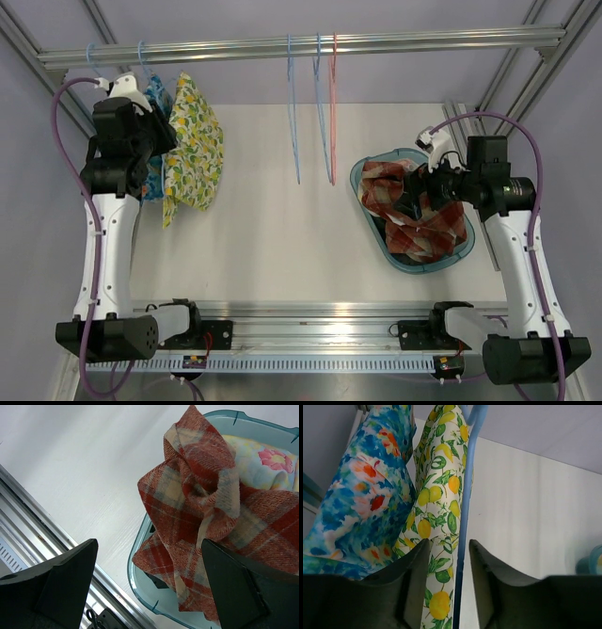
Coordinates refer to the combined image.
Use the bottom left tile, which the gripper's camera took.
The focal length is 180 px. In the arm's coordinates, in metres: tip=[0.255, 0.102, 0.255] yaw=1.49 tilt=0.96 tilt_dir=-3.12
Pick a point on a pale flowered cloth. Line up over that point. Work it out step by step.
Pale flowered cloth: at (266, 461)
Going straight down, the gripper lands at: (160, 539)
Error right in the picture ≈ 0.140 m
Error up in the picture ≈ 0.102 m
Picture right, in the arm's axes = (cos(yaw), sin(yaw)) = (cos(1.49), sin(1.49)) = (0.081, 0.997)
Picture up, in the arm's axes = (-sin(yaw), cos(yaw)) = (-0.997, 0.081)
Move = error right × picture right + error up × picture up = 0.140 × (0.081, 0.997) + 0.102 × (-0.997, 0.081) = (-0.090, 0.148) m
Goal = tip + move = (0.255, 0.102) + (-0.090, 0.148) = (0.165, 0.250) m
Length of the move = √((-0.090)² + 0.148²) = 0.173 m
Lined up before moving (within 0.02 m)? 0.173 ≥ 0.02, so no
